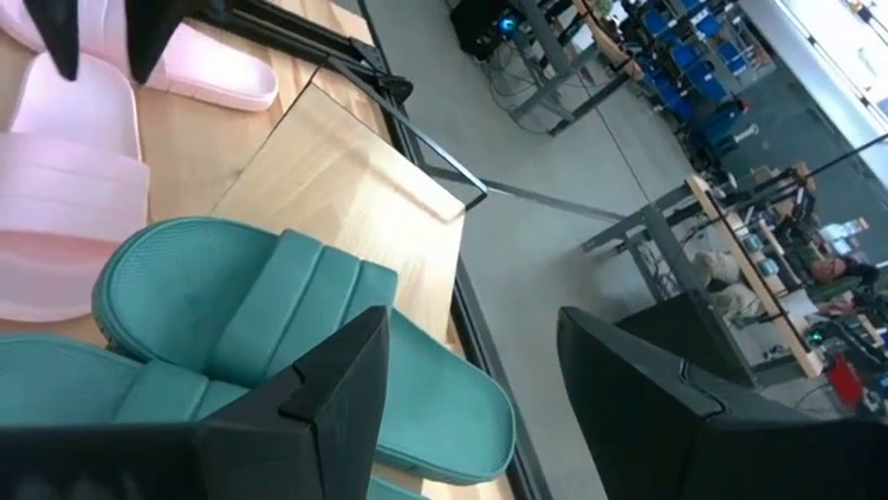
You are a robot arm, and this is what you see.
the green slide @ (224, 296) distance along gripper axis:
10.6 cm.
the pink slide @ (72, 167) distance along gripper axis:
23.2 cm.
